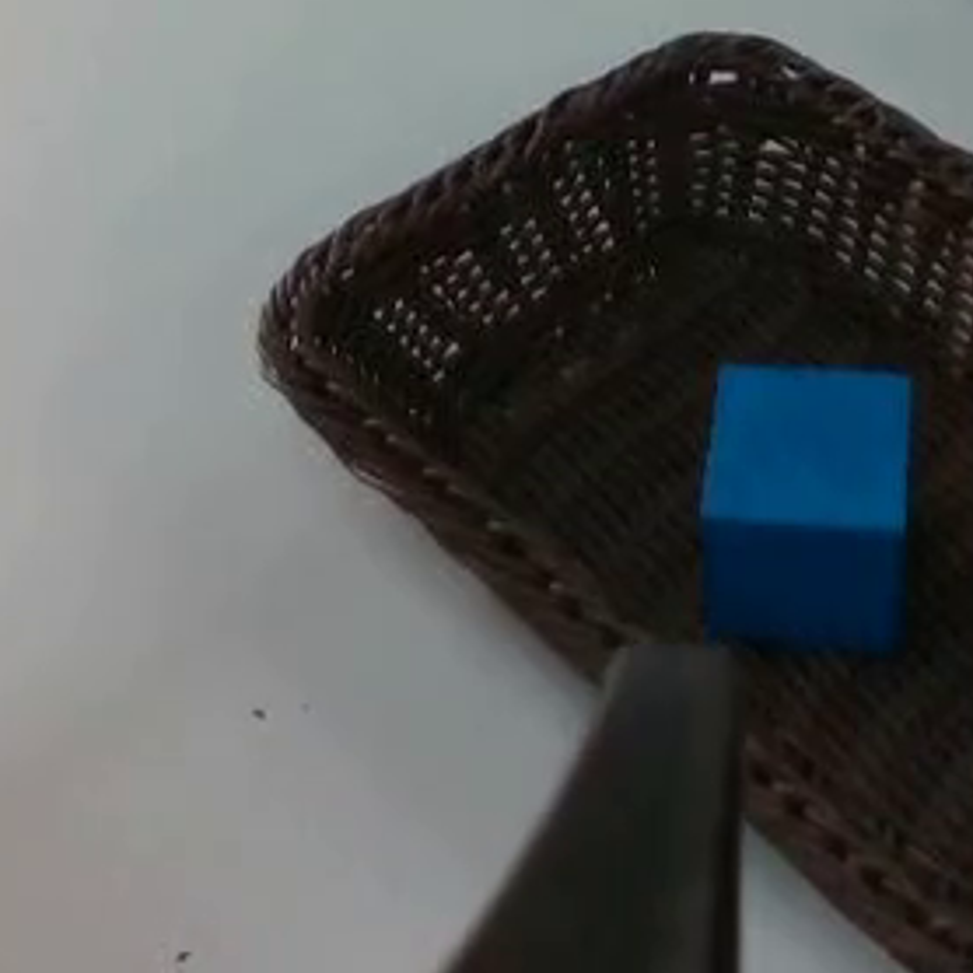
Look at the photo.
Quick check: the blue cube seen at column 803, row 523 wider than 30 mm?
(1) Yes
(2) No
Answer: 1
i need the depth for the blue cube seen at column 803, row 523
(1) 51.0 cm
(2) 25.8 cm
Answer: 1
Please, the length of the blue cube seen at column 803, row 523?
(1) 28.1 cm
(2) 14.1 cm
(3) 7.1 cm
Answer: 3
